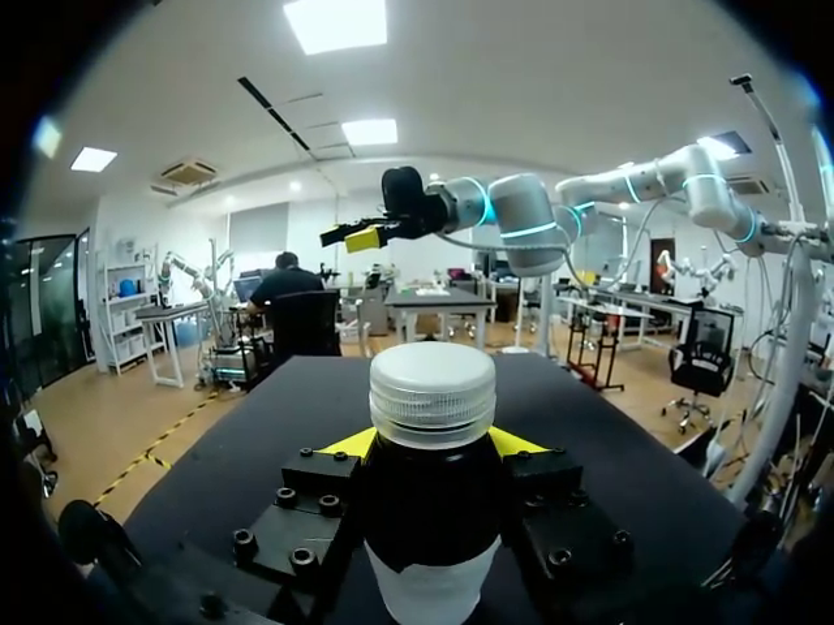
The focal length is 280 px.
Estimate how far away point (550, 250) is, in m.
0.404
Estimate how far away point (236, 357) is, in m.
1.955
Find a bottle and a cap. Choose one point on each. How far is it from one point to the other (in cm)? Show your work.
Bottle: at (430, 508), depth ≈ 7.8 cm
Cap: at (433, 389), depth ≈ 8.0 cm
Offset in the image plane ≈ 4.3 cm
Depth offset = 8.0 − 7.8 = 0.2 cm
Straight-line distance = √(offset in the image plane² + depth offset²) = √(4.3² + 0.2²) = 4.3 cm
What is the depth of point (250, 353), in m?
2.014
